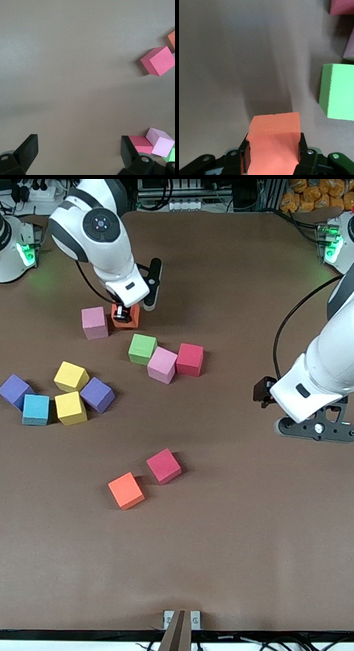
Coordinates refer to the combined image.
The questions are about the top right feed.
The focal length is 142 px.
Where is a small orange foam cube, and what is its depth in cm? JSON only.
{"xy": [274, 140], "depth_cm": 13.5}
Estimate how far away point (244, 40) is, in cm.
21.6
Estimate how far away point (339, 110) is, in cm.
15.3
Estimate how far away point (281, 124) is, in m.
0.150
